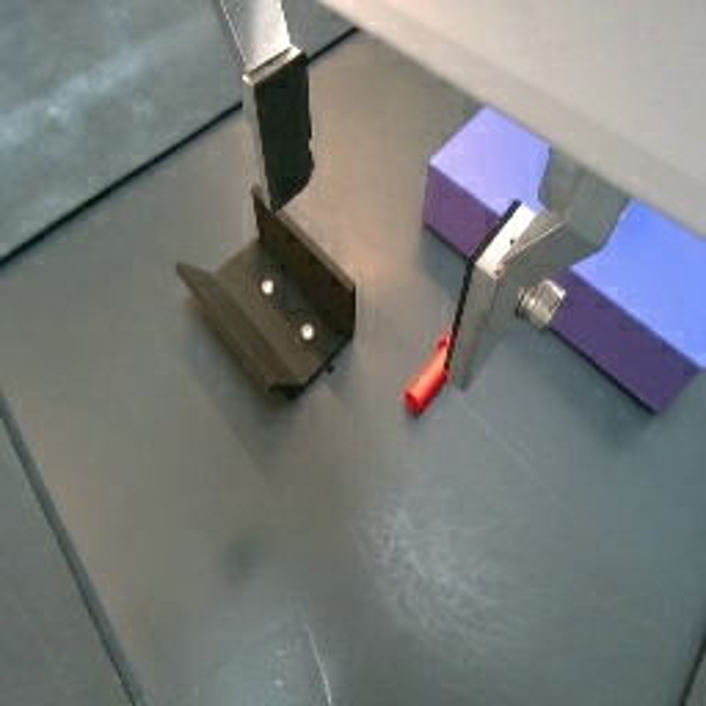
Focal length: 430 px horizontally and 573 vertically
From the lens, the fixture at pixel <271, 313> is about 14.1 inches away.
For pixel <260, 666> versus pixel <437, 313>, closer to the camera is pixel <260, 666>.
The 3D distance between pixel <420, 431> and the fixture at pixel <271, 313> comes to 5.5 inches.
The z-distance from the camera to pixel <428, 249> is 15.7 inches.
